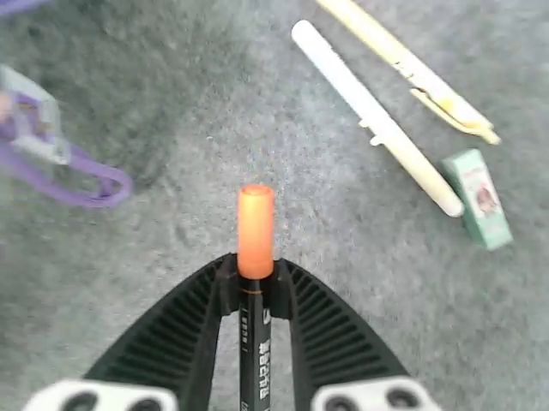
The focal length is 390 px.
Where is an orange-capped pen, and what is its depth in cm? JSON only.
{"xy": [255, 227], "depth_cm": 12.0}
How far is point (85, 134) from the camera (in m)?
0.213
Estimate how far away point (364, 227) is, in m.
0.234
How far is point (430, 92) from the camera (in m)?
0.217
